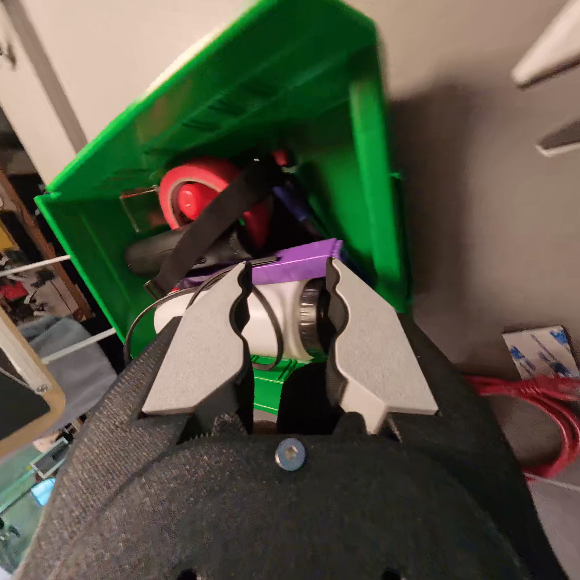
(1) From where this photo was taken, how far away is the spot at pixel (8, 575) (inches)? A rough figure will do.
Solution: 154 in from the camera.
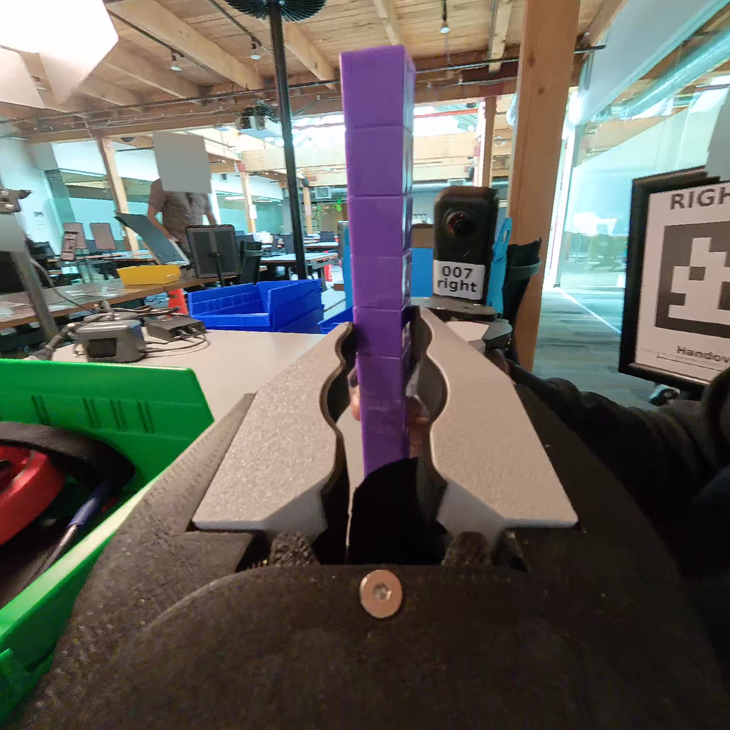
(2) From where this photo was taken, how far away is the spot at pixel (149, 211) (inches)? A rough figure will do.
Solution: 137 in from the camera.
